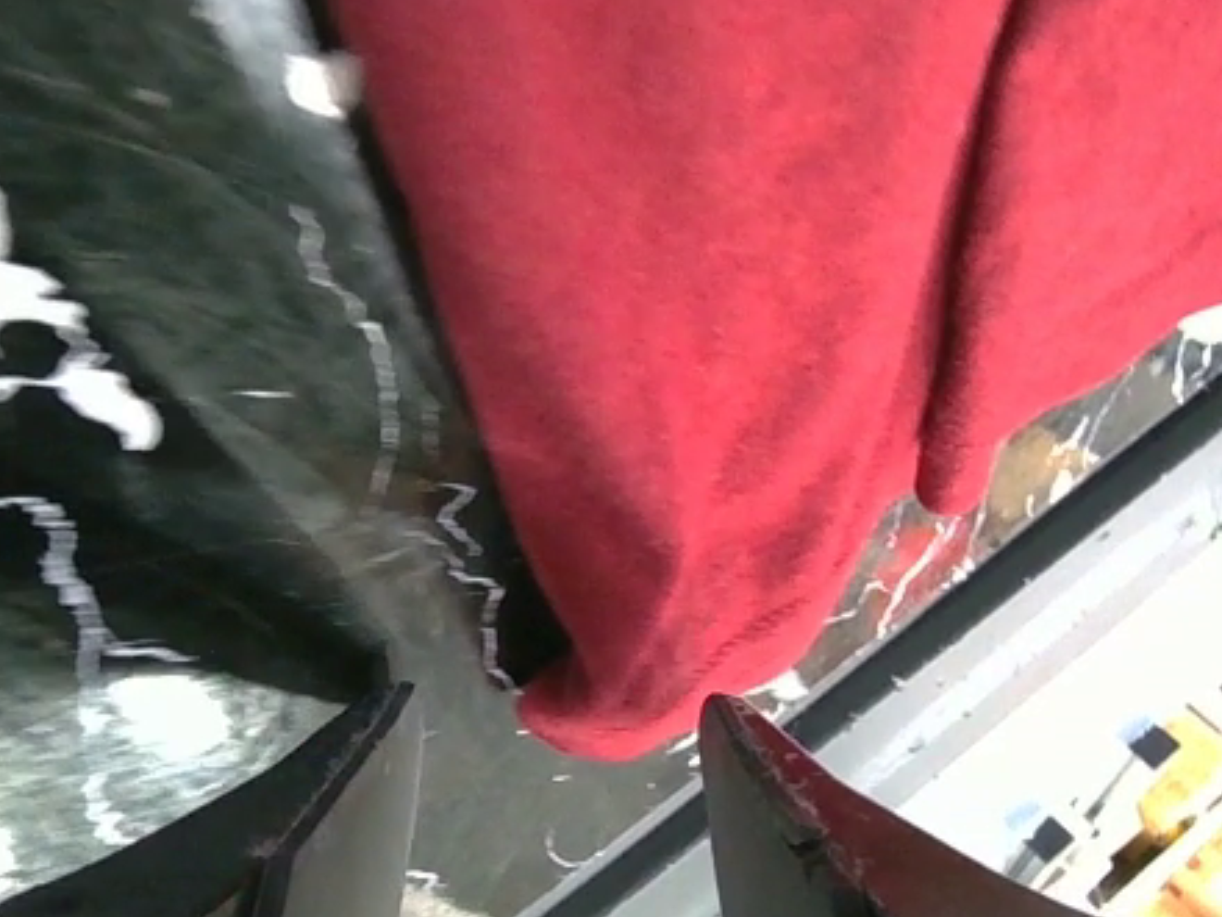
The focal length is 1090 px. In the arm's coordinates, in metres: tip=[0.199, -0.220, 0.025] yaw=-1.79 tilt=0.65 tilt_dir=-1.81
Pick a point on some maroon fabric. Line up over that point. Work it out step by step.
Maroon fabric: pixel (798, 187)
Spot straight below the gripper: (490, 634)
Error right in the image ≈ 0.035 m
Error up in the image ≈ 0.065 m
Image right, in the arm's axes = (cos(yaw), sin(yaw)) = (cos(-1.79), sin(-1.79)) = (-0.217, -0.976)
Image up, in the arm's axes = (-sin(yaw), cos(yaw)) = (0.976, -0.217)
Move = error right * image right + error up * image up = 0.035 * (-0.217, -0.976) + 0.065 * (0.976, -0.217) = (0.056, -0.048) m
Goal = tip + move = (0.199, -0.220) + (0.056, -0.048) = (0.255, -0.268) m
Distance to move = sqrt(0.056^2 + (-0.048)^2) = 0.074 m
Lined up to begin with (within 0.02 m)? 0.074 >= 0.02, so no
